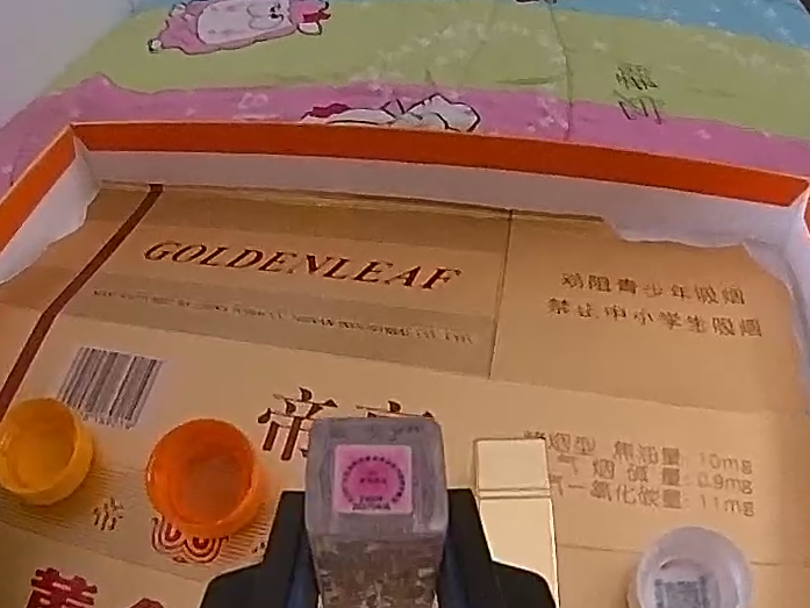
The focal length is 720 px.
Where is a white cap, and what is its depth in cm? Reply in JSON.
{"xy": [689, 585], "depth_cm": 15.1}
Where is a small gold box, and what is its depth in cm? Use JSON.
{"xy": [515, 491], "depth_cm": 16.2}
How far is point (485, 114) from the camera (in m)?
0.315
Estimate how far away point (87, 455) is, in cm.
18.8
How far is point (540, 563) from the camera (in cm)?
15.0
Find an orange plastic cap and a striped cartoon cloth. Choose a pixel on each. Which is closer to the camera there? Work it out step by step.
Orange plastic cap: at (205, 472), depth ≈ 18.3 cm
Striped cartoon cloth: at (506, 24), depth ≈ 39.1 cm
Compare the depths: 18.3 < 39.1
Answer: orange plastic cap
